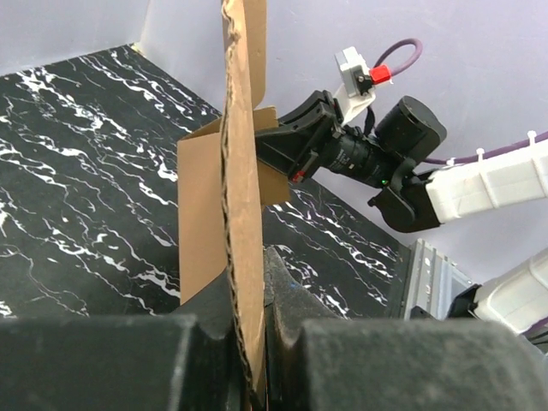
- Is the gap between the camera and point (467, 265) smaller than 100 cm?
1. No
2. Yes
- 2
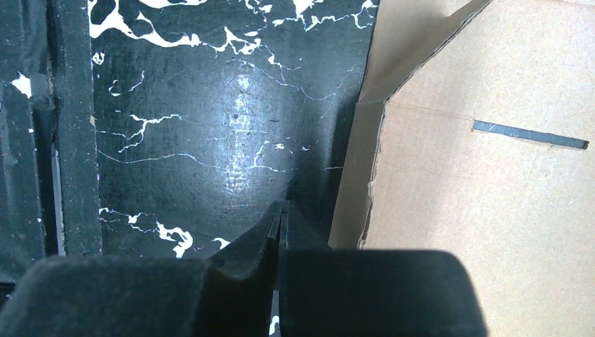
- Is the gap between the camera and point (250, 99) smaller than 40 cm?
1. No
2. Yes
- 2
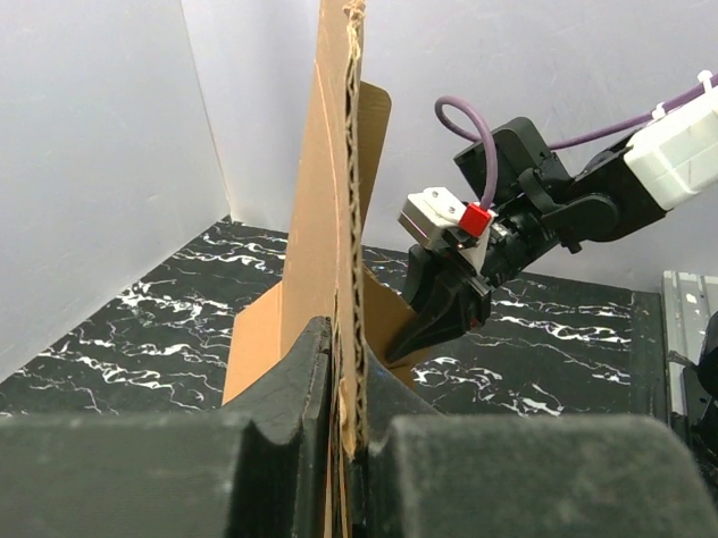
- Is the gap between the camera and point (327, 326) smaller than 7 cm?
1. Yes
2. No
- 2
